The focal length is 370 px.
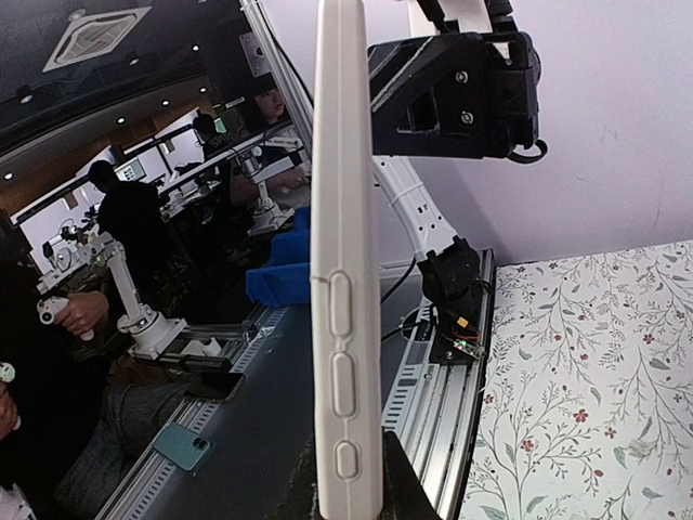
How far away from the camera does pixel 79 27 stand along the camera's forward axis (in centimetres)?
215.1

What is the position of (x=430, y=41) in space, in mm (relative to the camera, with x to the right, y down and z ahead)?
(39, -103, 152)

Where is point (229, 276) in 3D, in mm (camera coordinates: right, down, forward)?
(-1153, 183, 3448)

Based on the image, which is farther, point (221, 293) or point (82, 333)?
point (221, 293)

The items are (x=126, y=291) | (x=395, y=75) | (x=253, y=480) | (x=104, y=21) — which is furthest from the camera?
(x=104, y=21)

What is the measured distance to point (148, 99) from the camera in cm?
413.7

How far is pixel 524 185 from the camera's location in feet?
2.119

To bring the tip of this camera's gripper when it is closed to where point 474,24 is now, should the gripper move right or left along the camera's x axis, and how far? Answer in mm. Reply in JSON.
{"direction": "right", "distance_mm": 70}

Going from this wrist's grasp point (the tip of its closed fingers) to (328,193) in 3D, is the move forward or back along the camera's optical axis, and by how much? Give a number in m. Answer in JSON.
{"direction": "back", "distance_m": 0.026}

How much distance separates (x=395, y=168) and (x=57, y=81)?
4.424 m

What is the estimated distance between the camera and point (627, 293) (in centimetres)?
48.0

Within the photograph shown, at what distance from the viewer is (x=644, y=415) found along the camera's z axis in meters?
0.311

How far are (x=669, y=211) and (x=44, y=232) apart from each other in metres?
3.577

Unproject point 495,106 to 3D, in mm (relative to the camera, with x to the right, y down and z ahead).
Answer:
(77, -79, 173)

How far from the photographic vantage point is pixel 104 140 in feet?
12.418

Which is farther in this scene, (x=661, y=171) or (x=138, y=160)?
(x=138, y=160)

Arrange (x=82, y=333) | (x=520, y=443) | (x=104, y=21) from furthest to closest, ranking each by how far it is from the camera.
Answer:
1. (x=104, y=21)
2. (x=82, y=333)
3. (x=520, y=443)

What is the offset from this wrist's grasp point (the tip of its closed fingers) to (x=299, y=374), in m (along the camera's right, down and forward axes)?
(-0.090, 0.158, 0.550)

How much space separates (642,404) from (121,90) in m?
5.431

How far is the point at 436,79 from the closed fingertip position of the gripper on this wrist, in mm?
152

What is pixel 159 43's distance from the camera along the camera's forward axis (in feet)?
12.099

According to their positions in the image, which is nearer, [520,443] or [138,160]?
[520,443]

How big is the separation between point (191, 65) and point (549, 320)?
5940mm

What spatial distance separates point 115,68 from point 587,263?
16.874ft

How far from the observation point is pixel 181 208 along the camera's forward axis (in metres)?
3.441

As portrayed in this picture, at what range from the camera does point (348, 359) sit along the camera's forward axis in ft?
0.203

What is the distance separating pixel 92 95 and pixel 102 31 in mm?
1395
